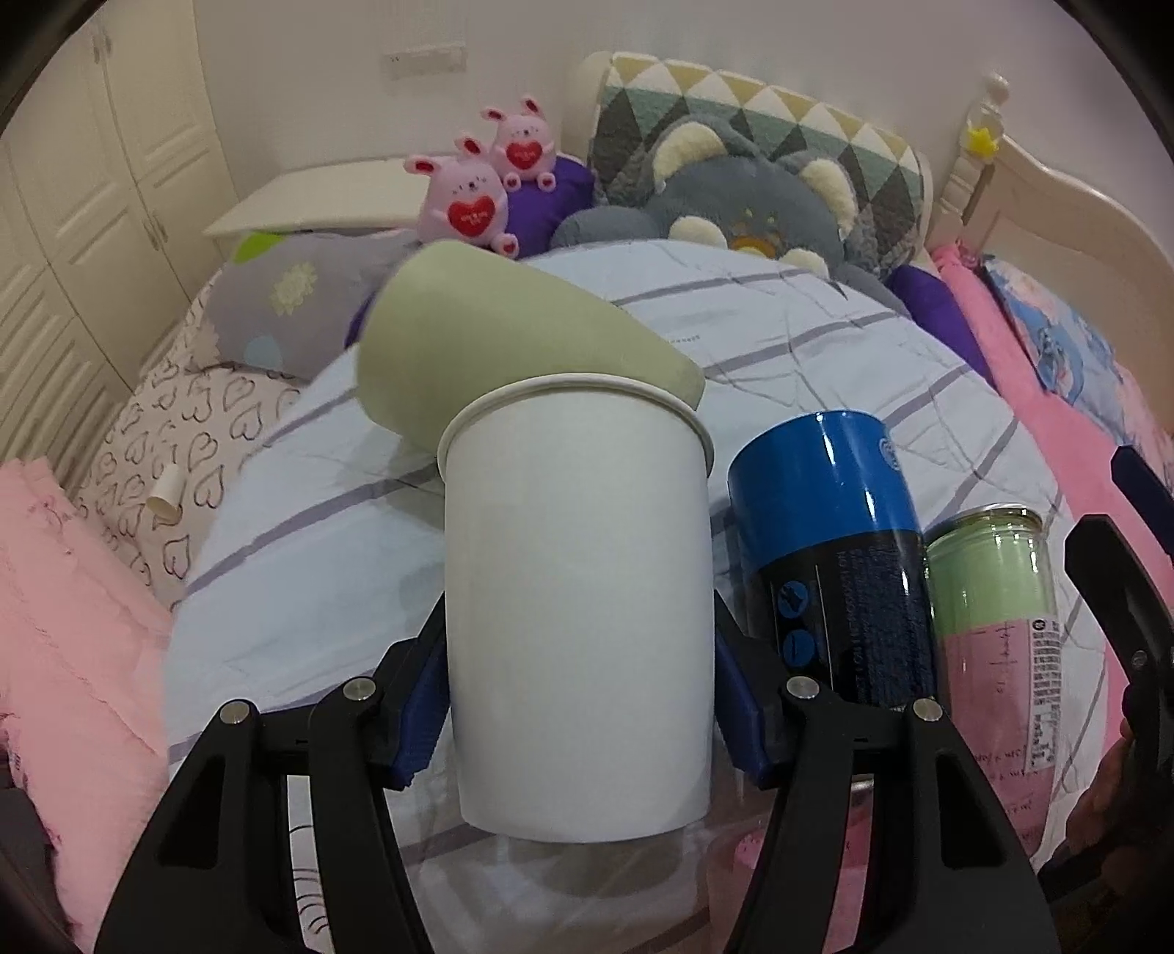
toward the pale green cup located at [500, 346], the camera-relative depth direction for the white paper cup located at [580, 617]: farther
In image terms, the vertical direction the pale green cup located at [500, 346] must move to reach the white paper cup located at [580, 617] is down.
